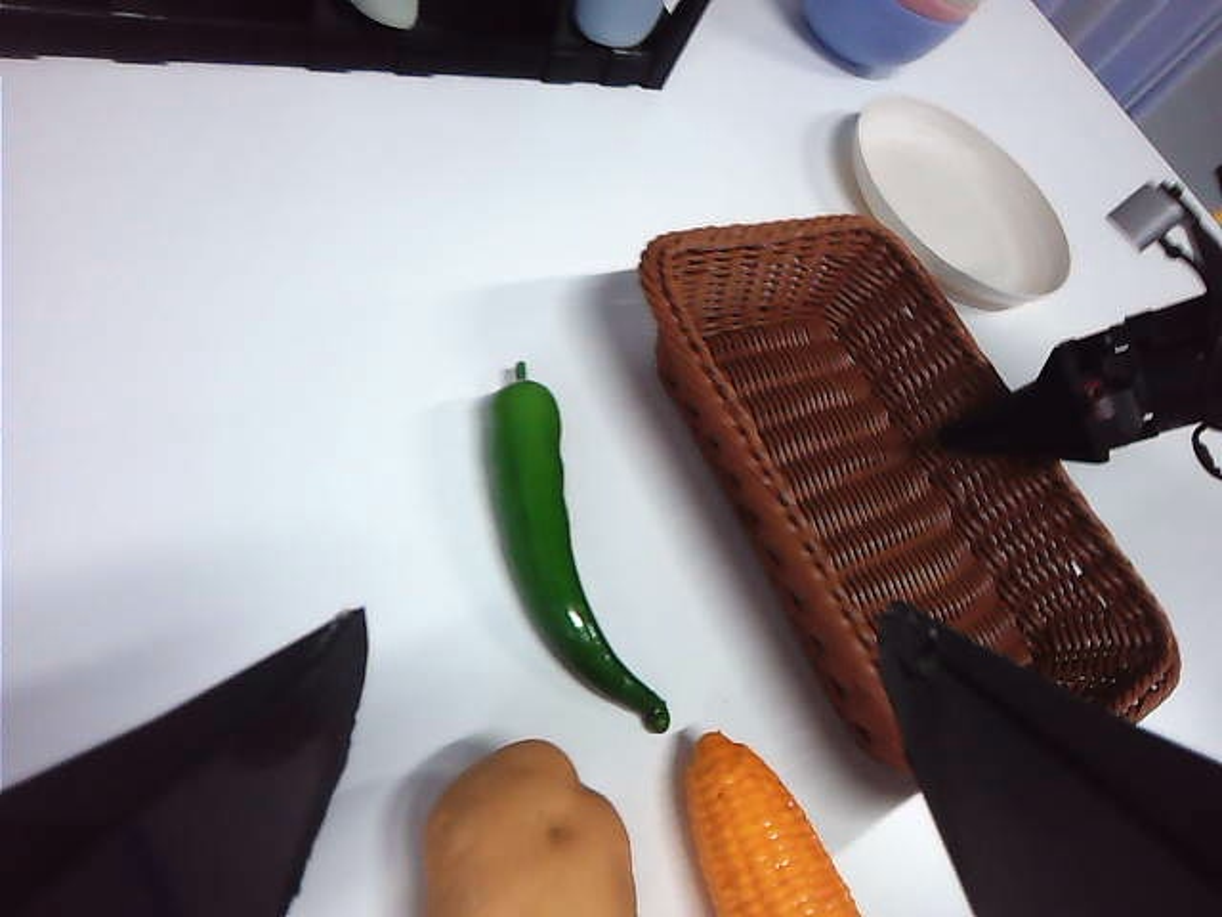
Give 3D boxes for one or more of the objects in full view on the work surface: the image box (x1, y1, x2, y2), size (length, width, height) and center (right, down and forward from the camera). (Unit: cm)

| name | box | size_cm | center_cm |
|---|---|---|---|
| green chili pepper | [491, 363, 670, 734] | [16.1, 4.0, 3.0] | [-2.2, 4.1, 36.9] |

